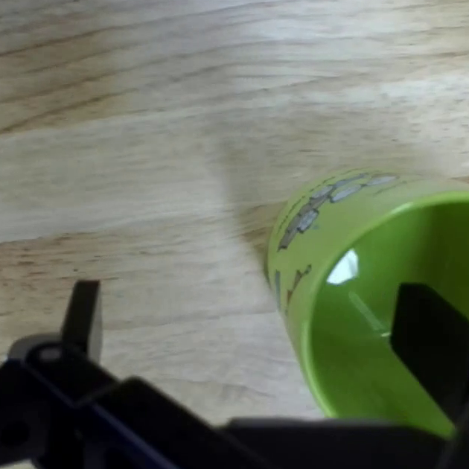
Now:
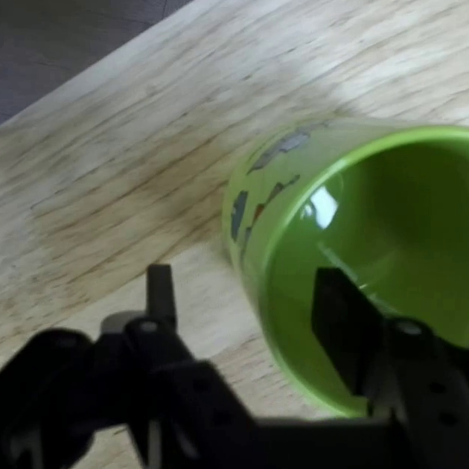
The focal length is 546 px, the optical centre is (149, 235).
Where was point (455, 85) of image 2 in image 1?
[321, 68]
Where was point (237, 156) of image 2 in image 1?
[110, 58]
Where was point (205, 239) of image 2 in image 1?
[57, 125]
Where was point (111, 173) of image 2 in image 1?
out of view
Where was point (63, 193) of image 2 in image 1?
out of view
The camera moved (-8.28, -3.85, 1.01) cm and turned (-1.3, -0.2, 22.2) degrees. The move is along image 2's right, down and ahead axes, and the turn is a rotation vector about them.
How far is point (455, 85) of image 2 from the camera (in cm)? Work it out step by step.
Match in image 1: (321, 68)
Lens distortion: small
With the camera's turn undone = (321, 68) rotated by (1.3, 0.2, -22.2) degrees = (246, 1)
Disparity in x = 246 − 455 = -209 px
Pixels from centre = 246 − 149 = 97 px
Depth = (focal length × move right − pixels from centre × move ahead) / disparity = (546 × (-8.28) − 97 × 1.01) / (-209) = (-4520.88 − 97.97) / (-209) = -4618.85 / (-209) = 22.1 cm
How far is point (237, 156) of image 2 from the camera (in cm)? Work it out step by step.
Match in image 1: (110, 58)
Lens distortion: small
With the camera's turn undone = (110, 58) rotated by (1.3, 0.2, -22.2) degrees = (45, 72)
Disparity in x = 45 − 237 = -192 px
Pixels from centre = 45 − 149 = -104 px
Depth = (focal length × move right − pixels from centre × move ahead) / disparity = (546 × (-8.28) − (-104) × 1.01) / (-192) = (-4520.88 − (-105.04)) / (-192) = -4415.84 / (-192) = 23.0 cm
